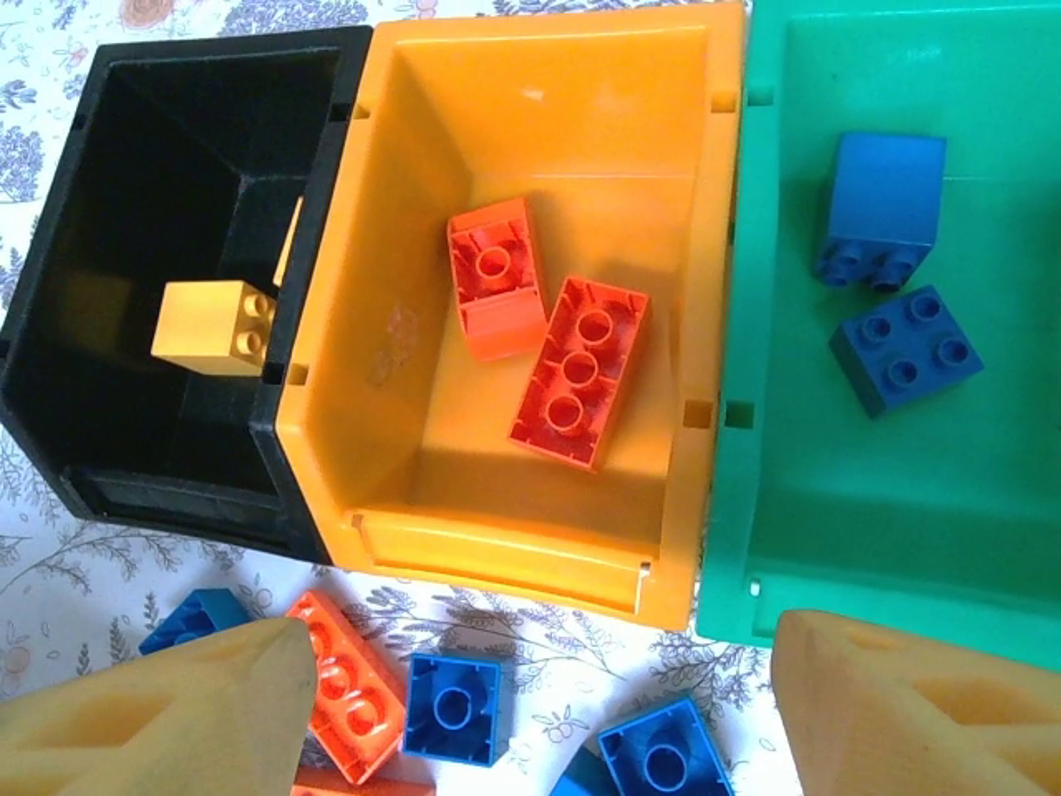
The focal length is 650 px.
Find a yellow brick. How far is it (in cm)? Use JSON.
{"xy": [216, 324], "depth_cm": 25.7}
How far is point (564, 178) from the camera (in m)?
0.269
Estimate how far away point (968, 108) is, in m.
0.195
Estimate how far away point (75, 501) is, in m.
0.246
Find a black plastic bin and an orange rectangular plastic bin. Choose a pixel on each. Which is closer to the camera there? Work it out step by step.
Black plastic bin: pixel (196, 141), depth ≈ 28.4 cm
Orange rectangular plastic bin: pixel (599, 116), depth ≈ 22.8 cm
Comparison: 22.8 < 28.4
Closer: orange rectangular plastic bin
